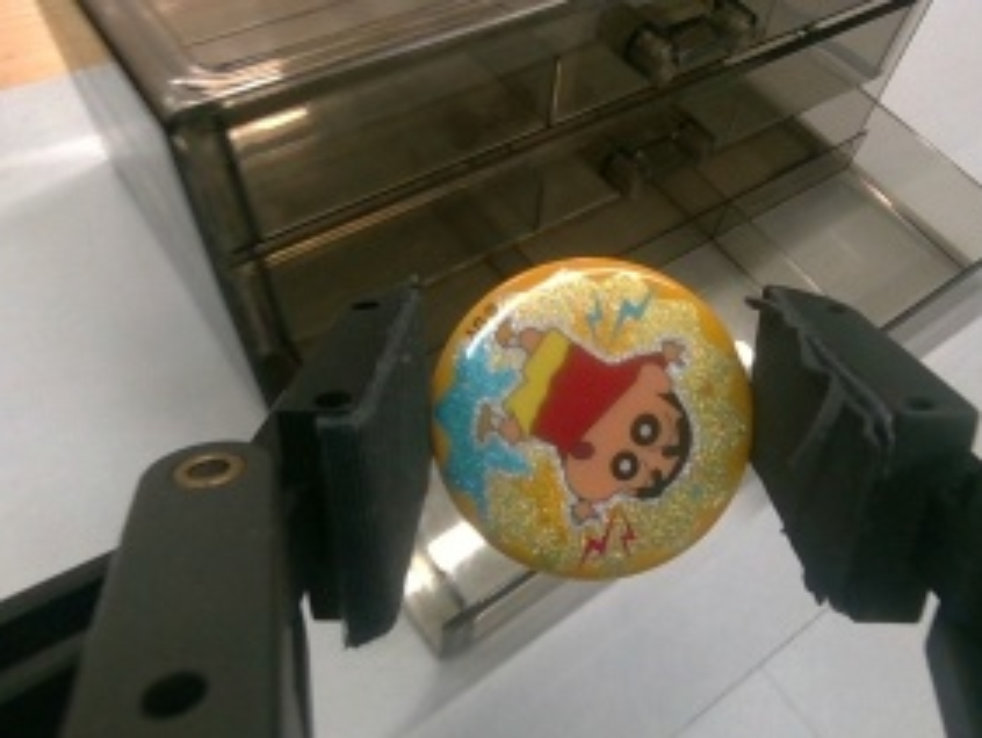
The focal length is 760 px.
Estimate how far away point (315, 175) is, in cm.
14.4
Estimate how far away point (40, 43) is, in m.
0.281
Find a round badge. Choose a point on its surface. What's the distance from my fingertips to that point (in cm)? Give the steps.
Where the fingertips would meet: pixel (573, 385), depth ≈ 10.8 cm
Round badge: pixel (586, 381), depth ≈ 9.6 cm
Ahead = object depth - fingertip depth = 9.6 - 10.8 = -1.2 cm
Right of the fingertips ≈ 0.1 cm
Down from the fingertips ≈ 0.0 cm
Distance = √(ahead² + right² + down²) = √((-1.2)² + 0.1² + 0.0²) = 1.2 cm
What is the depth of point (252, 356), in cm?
16.9
